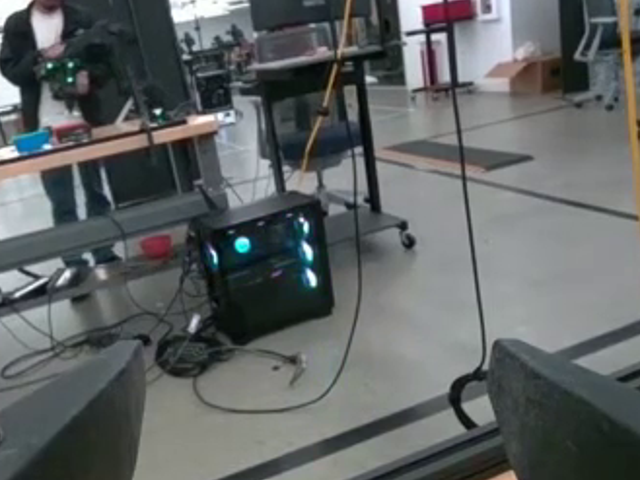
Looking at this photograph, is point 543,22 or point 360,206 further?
point 543,22

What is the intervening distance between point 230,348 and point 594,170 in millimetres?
2111

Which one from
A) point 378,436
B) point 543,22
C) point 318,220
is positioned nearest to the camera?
point 378,436

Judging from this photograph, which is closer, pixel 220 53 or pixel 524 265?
pixel 524 265

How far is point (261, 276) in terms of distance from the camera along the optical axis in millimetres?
2113

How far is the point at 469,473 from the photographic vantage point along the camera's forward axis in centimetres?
36.7

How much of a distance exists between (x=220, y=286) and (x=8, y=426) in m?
2.03

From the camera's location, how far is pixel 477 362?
1792mm

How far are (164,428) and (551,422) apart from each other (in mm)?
1731

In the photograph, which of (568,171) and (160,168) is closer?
(160,168)

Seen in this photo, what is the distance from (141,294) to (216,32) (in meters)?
2.04

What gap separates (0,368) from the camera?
206.5cm

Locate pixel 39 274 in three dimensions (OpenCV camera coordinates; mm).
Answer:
(-1198, 149, 2581)

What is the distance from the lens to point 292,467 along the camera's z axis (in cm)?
148.0

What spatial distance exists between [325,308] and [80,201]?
0.96 meters

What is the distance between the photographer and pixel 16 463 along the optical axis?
0.06 meters

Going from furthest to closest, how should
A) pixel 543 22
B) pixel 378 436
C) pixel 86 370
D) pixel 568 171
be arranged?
pixel 543 22
pixel 568 171
pixel 378 436
pixel 86 370

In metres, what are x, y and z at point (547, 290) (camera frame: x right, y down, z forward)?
(0.732, 0.165, 2.125)

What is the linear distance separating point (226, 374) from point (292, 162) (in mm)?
1038

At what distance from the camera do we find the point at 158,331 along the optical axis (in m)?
2.18

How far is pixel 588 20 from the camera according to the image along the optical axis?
13.792 ft

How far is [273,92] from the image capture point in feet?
8.13

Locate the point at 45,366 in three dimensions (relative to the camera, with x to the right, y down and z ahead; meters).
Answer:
(-0.928, 0.427, 2.037)
